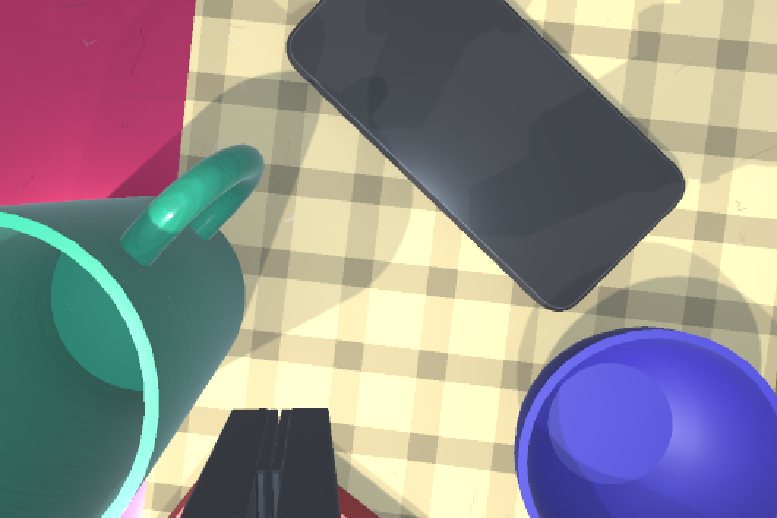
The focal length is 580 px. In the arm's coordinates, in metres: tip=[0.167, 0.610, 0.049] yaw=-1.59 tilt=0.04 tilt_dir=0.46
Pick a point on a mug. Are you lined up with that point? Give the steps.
Mug: pixel (35, 359)
Going straight down, the gripper lands at: (310, 311)
Error right in the image ≈ -0.098 m
Error up in the image ≈ -0.011 m
Image right, in the arm's axes = (cos(yaw), sin(yaw)) = (cos(-1.59), sin(-1.59)) = (-0.019, -1.000)
Image up, in the arm's axes = (-sin(yaw), cos(yaw)) = (1.000, -0.019)
Move = error right * image right + error up * image up = -0.098 * (-0.019, -1.000) + (-0.011) * (1.000, -0.019) = (-0.009, 0.098) m
Goal = tip + move = (0.167, 0.610) + (-0.009, 0.098) = (0.158, 0.708) m
Distance to move = sqrt((-0.009)^2 + 0.098^2) = 0.098 m
Lined up (within 0.02 m)? 0.098 >= 0.02, so no
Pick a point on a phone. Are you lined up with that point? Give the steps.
Phone: pixel (485, 116)
Going straight down, the gripper lands at: (310, 311)
Error right in the image ≈ 0.068 m
Error up in the image ≈ 0.075 m
Image right, in the arm's axes = (cos(yaw), sin(yaw)) = (cos(-1.59), sin(-1.59)) = (-0.019, -1.000)
Image up, in the arm's axes = (-sin(yaw), cos(yaw)) = (1.000, -0.019)
Move = error right * image right + error up * image up = 0.068 * (-0.019, -1.000) + 0.075 * (1.000, -0.019) = (0.074, -0.069) m
Goal = tip + move = (0.167, 0.610) + (0.074, -0.069) = (0.241, 0.541) m
Distance to move = sqrt(0.074^2 + (-0.069)^2) = 0.101 m
Lined up (within 0.02 m)? 0.101 >= 0.02, so no
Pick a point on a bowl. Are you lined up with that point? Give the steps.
Bowl: pixel (651, 445)
Going straight down, the gripper lands at: (310, 311)
Error right in the image ≈ 0.131 m
Error up in the image ≈ -0.052 m
Image right, in the arm's axes = (cos(yaw), sin(yaw)) = (cos(-1.59), sin(-1.59)) = (-0.019, -1.000)
Image up, in the arm's axes = (-sin(yaw), cos(yaw)) = (1.000, -0.019)
Move = error right * image right + error up * image up = 0.131 * (-0.019, -1.000) + (-0.052) * (1.000, -0.019) = (-0.054, -0.130) m
Goal = tip + move = (0.167, 0.610) + (-0.054, -0.130) = (0.113, 0.480) m
Distance to move = sqrt((-0.054)^2 + (-0.130)^2) = 0.141 m
Lined up (within 0.02 m)? 0.141 >= 0.02, so no
